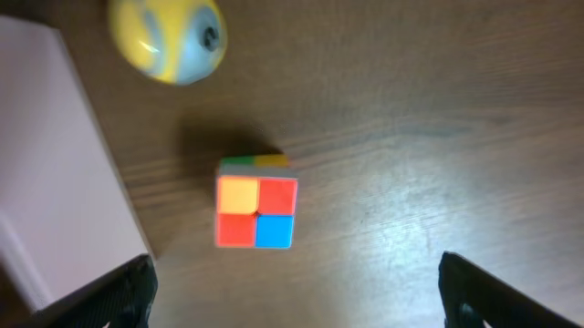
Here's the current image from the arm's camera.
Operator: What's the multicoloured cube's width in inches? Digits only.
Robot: 2.0
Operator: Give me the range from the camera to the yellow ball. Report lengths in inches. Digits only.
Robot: 5.9
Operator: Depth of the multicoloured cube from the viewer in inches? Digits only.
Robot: 7.3
